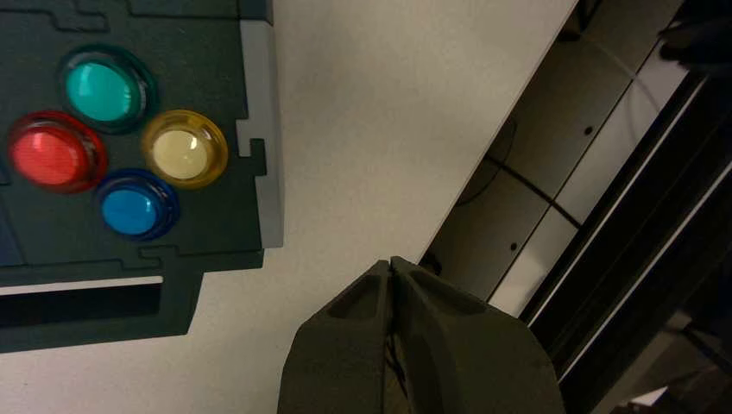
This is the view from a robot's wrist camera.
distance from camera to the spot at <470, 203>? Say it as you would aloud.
Four hundred sixty-eight millimetres.
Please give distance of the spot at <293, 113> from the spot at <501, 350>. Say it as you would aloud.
Two hundred seven millimetres.
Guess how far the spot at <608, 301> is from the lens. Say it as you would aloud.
Two hundred eighty-one millimetres.
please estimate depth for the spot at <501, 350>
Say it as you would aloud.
Seventy-three millimetres.
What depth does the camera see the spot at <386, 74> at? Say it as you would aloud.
Two hundred forty-four millimetres.
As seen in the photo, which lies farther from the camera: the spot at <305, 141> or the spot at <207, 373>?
The spot at <207, 373>.
